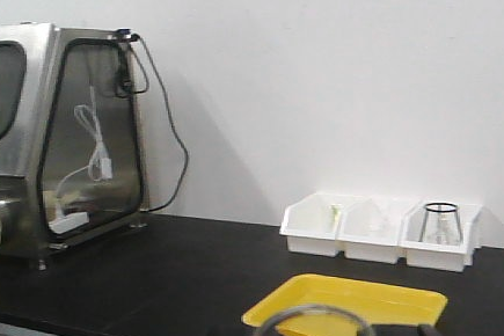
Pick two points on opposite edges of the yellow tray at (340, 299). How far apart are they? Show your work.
Actual size ≈ 35.6 cm
Opposite edges: (261, 300), (446, 299)
Size in pixels = √((446 - 261)² + (300 - 299)²) = 185 px
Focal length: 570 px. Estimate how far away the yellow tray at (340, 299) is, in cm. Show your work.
Distance = focal length · actual size / size in pixels = 570 · 35.6 / 185 = 109.7 cm
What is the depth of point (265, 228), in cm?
170.8
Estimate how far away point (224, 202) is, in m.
1.787
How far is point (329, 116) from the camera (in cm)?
157.6
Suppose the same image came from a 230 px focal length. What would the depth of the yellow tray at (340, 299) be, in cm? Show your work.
Distance = focal length · actual size / size in pixels = 230 · 35.6 / 185 = 44.3 cm
